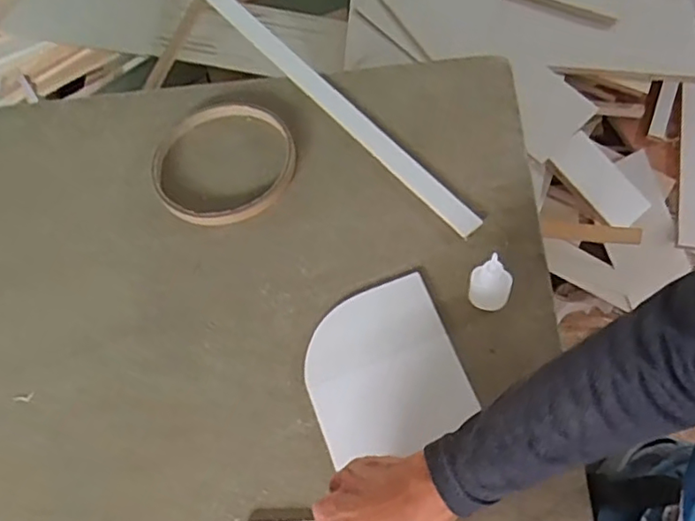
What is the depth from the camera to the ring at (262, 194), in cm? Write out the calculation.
Edge pixels: (152, 164), (297, 164)
Real size parallel to the image plane ≈ 16.7 cm
Size in pixels = 297 - 152 = 145 px
Focal length ≈ 600 px
Depth = focal length · real size / size in pixels = 600 · 16.7 / 145 = 69.1 cm
